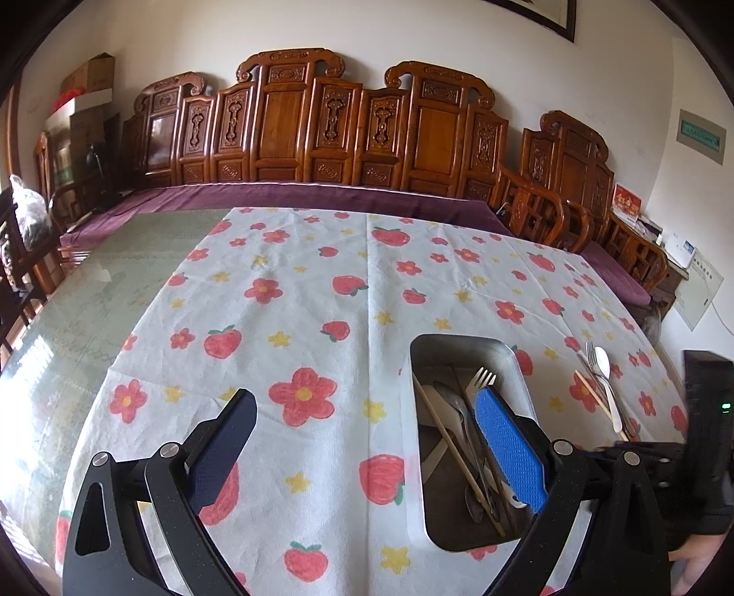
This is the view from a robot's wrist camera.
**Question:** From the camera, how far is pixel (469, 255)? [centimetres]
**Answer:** That's 55 centimetres.

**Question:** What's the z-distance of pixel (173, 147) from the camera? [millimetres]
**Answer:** Roughly 1030 millimetres from the viewpoint.

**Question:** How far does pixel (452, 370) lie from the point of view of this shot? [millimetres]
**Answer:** Around 316 millimetres.

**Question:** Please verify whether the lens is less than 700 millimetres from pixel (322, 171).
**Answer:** no

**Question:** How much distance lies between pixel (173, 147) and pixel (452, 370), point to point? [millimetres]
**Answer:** Somewhere around 1617 millimetres.

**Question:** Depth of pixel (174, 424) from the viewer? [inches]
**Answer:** Depth: 9 inches.

